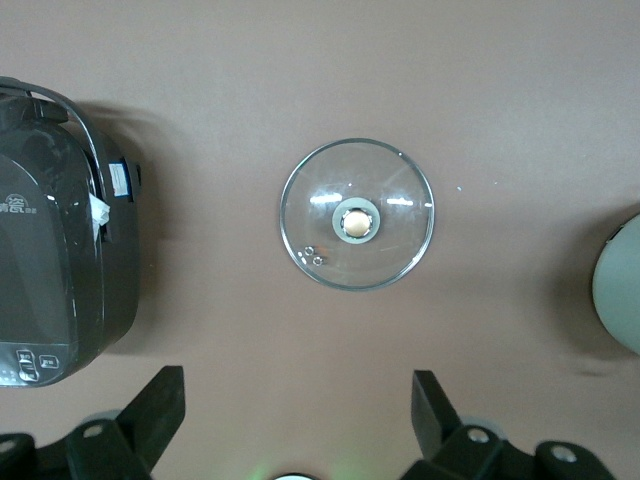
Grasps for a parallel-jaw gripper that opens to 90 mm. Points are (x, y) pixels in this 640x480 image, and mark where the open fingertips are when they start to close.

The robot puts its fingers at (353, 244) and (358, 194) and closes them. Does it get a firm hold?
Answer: Yes

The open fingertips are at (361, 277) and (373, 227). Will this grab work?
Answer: No

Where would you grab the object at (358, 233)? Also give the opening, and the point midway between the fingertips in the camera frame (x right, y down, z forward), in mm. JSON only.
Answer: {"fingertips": [[327, 229], [384, 210]], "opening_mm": 89, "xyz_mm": [49, -36, 582]}

